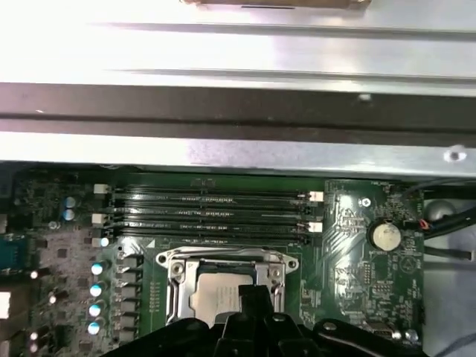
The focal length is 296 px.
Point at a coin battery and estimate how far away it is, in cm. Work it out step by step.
Location: (386, 235)
Edges: (378, 223), (391, 250)
Size in pixels = sqrt((391 - 378)^2 + (250 - 223)^2) = 30 px
Real size: about 2.1 cm
Distance = focal length * real size / size in pixels = 296 * 2.1 / 30 = 20.7 cm
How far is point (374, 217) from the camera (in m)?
0.214
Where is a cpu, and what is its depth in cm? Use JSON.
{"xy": [212, 298], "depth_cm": 20.5}
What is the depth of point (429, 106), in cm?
6.6
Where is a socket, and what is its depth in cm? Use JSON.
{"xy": [179, 279], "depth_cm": 21.1}
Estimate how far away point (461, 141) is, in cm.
6.6
